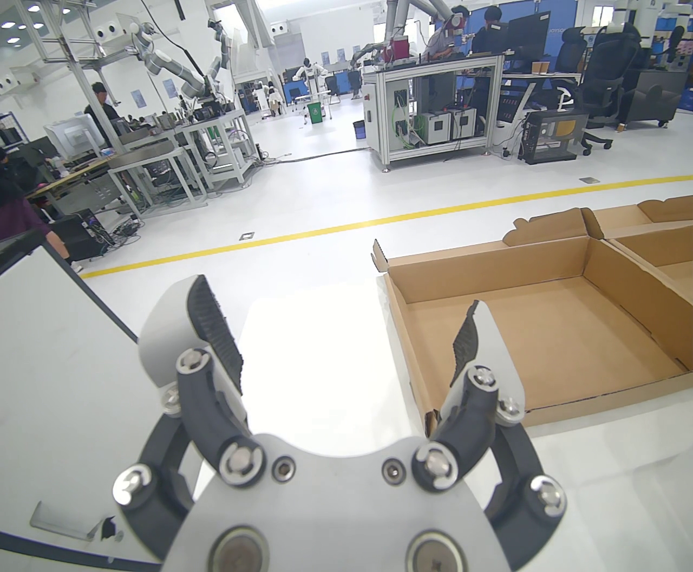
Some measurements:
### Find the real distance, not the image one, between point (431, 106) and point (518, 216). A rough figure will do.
About 182 centimeters

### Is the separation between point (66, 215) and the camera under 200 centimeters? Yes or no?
No

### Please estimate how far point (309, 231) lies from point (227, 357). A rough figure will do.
About 213 centimeters

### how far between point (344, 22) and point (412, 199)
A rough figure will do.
About 493 centimeters

